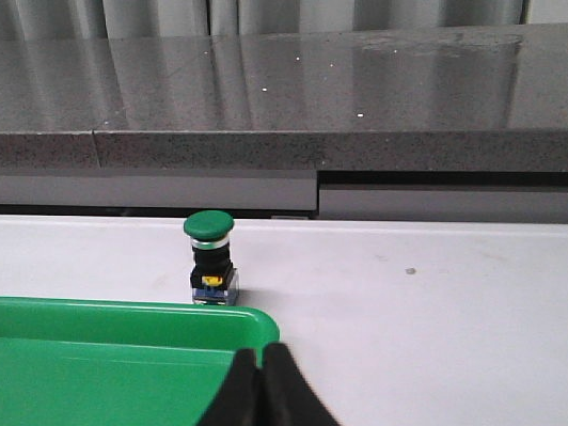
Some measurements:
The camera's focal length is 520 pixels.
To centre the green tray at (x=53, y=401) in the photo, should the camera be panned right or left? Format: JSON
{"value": "left"}
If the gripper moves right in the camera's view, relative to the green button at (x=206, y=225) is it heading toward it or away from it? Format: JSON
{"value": "away from it"}
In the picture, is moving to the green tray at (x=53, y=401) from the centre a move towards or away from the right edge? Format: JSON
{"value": "away from"}
